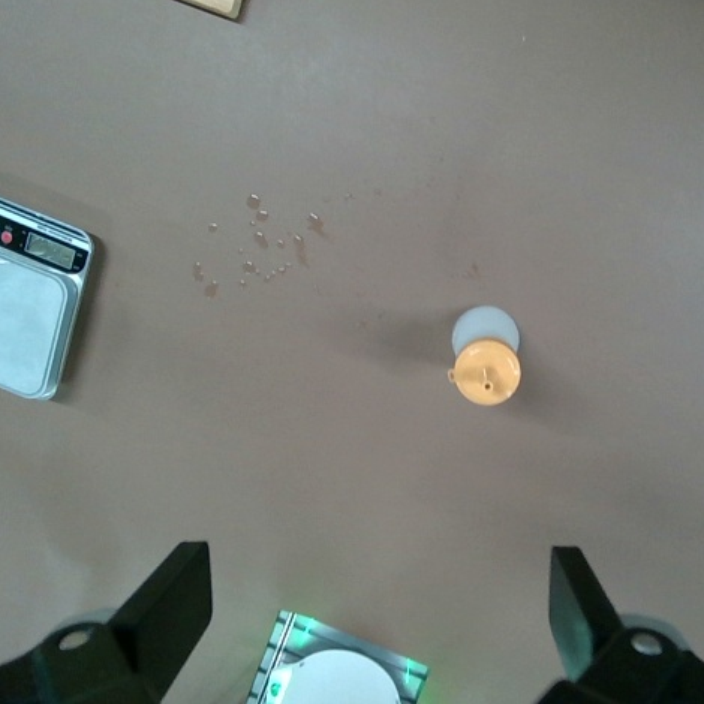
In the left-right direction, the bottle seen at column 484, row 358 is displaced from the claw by 6 cm to the right.
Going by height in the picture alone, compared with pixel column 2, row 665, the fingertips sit higher.
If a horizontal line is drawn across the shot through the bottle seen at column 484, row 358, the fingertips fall below it.
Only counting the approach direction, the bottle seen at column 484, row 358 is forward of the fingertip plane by 30 cm.
